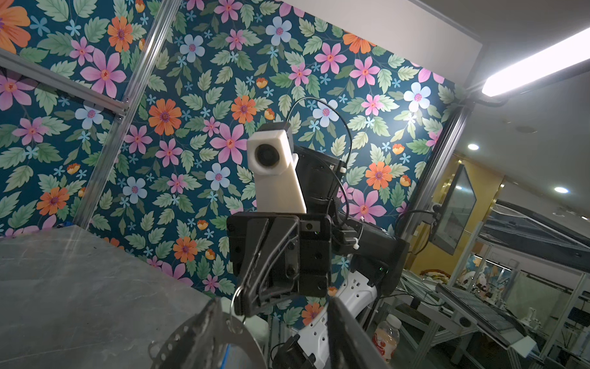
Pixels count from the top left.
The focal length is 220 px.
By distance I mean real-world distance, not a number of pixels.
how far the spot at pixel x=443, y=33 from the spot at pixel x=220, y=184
It comes to 36.8 inches.
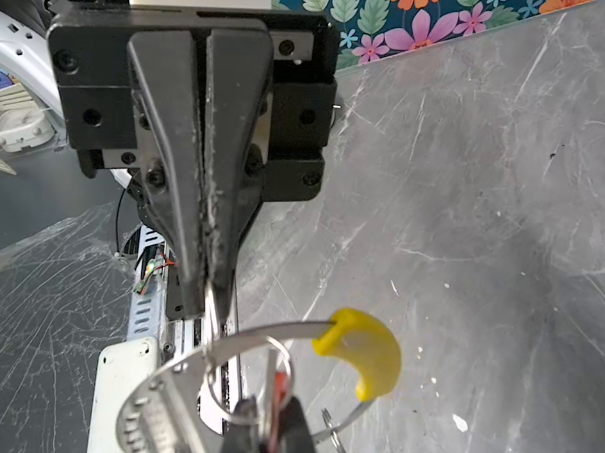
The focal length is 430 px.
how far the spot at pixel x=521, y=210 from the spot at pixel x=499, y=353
It comes to 6.2 inches.
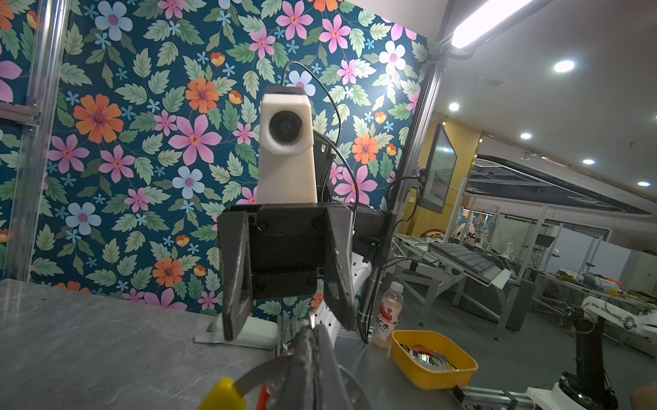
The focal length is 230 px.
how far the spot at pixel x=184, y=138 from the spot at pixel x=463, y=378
It comes to 40.2 inches.
